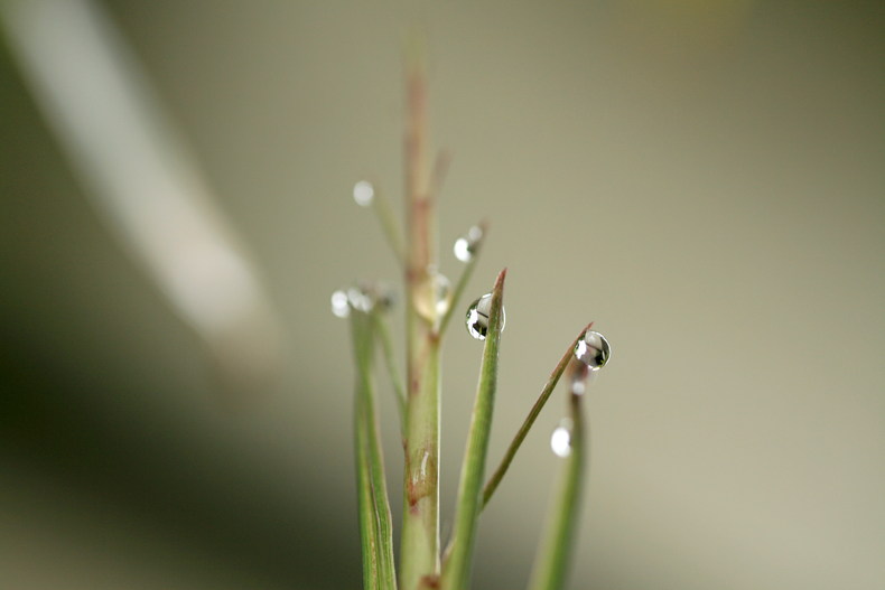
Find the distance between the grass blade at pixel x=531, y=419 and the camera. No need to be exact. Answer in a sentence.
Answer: I'd say 5 centimetres.
